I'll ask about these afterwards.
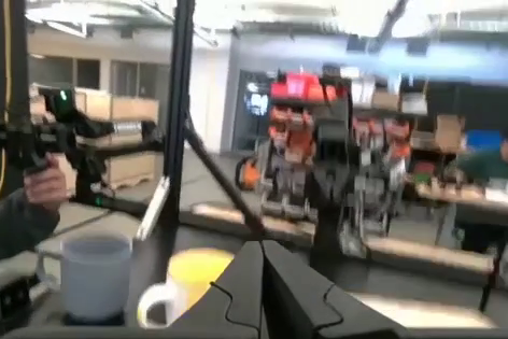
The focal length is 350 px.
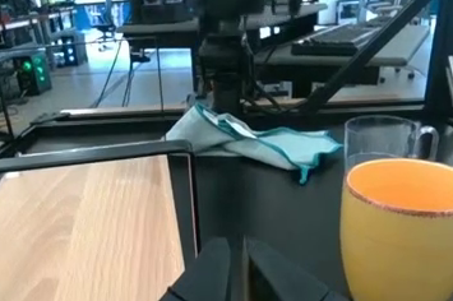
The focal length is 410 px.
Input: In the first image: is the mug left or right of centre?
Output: left
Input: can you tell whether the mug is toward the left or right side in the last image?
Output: right
